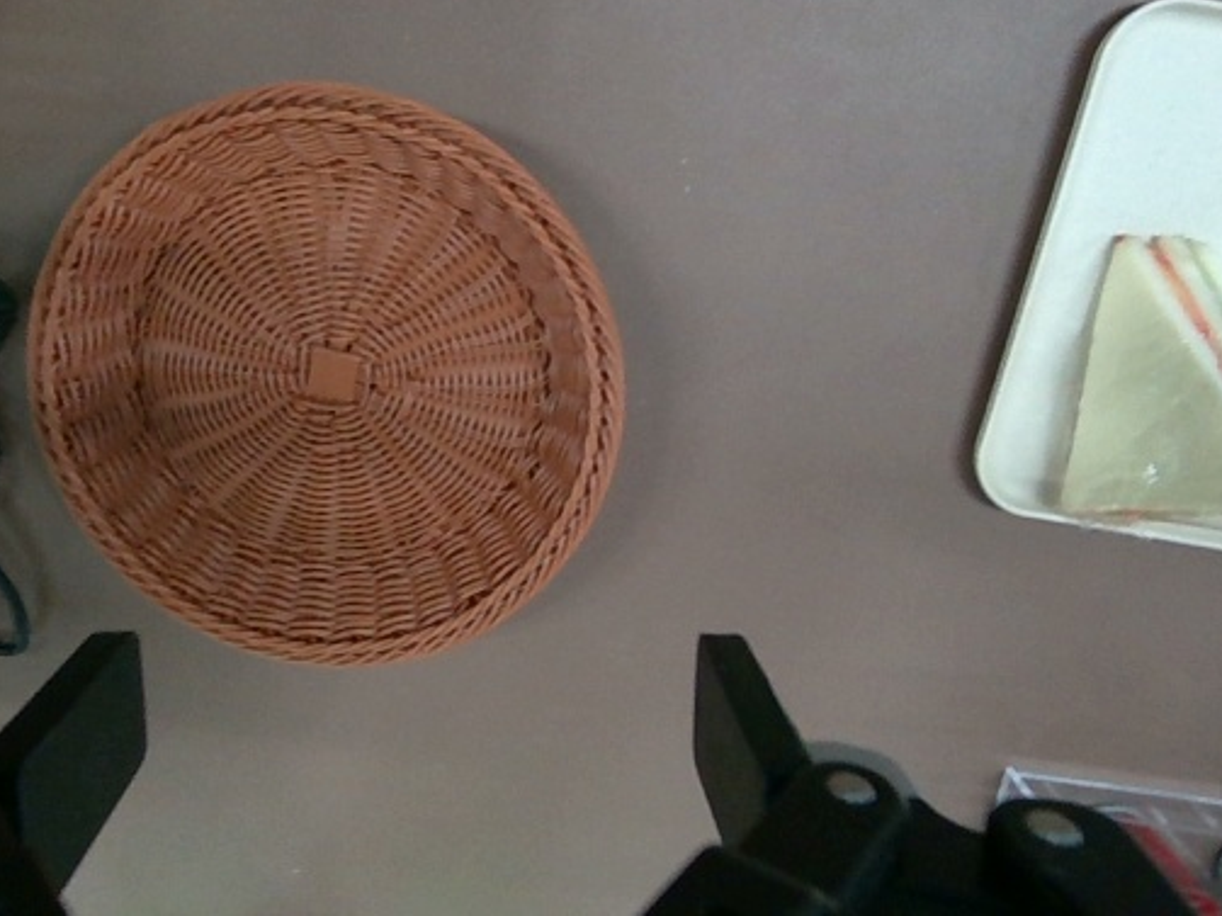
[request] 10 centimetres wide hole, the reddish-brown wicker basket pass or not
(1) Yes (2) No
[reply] (2) No
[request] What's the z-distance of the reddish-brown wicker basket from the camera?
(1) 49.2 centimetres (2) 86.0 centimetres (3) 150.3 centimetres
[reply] (1) 49.2 centimetres
